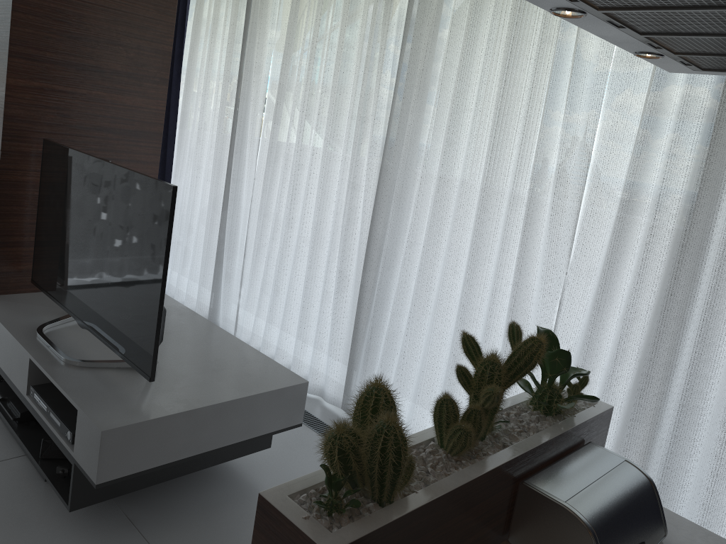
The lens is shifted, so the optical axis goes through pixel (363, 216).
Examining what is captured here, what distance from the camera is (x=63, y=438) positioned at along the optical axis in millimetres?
2229

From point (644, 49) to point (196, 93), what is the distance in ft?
12.9

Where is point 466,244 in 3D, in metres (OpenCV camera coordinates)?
(0.48, 0.13, 2.92)

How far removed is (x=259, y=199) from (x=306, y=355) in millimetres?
1045

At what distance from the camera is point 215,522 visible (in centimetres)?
242

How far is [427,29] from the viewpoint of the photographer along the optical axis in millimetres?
2972

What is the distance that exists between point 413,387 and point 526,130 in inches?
54.0

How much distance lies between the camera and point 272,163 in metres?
3.87

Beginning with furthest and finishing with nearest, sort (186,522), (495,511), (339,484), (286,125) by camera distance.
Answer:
1. (286,125)
2. (186,522)
3. (495,511)
4. (339,484)

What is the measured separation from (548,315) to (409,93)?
1.28 m

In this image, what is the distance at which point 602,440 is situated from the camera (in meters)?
1.66

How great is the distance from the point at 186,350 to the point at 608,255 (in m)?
1.79

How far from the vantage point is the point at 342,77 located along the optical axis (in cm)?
347

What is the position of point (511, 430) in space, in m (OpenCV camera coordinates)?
(0.34, 0.49, 1.44)

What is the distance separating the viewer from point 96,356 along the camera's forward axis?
8.31ft

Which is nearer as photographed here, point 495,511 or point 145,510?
point 495,511

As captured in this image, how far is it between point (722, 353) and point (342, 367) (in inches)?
75.9

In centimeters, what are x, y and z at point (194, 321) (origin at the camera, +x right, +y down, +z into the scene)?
(-84, 52, 311)

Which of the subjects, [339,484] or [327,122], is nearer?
[339,484]

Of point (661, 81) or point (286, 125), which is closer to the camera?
point (661, 81)

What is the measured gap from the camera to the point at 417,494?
1.11 m

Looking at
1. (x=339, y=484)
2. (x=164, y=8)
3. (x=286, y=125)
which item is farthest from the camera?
(x=286, y=125)

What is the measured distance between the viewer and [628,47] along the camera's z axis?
1.11 meters
